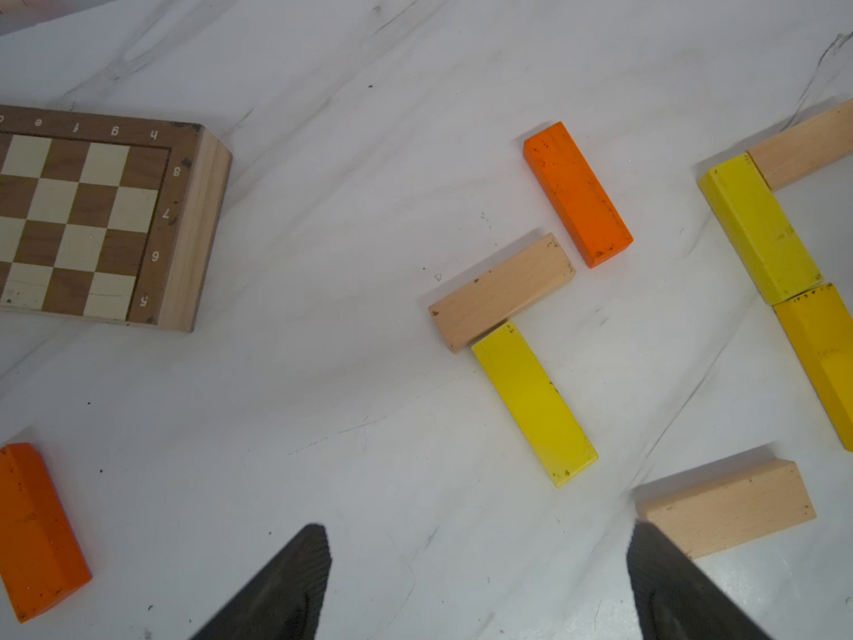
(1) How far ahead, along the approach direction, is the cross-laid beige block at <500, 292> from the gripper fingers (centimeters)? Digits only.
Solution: 15.4
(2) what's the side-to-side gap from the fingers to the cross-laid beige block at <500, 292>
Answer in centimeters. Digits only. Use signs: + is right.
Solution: 1.2
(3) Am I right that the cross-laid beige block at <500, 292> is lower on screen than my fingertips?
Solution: no
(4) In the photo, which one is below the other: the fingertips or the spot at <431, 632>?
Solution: the spot at <431, 632>
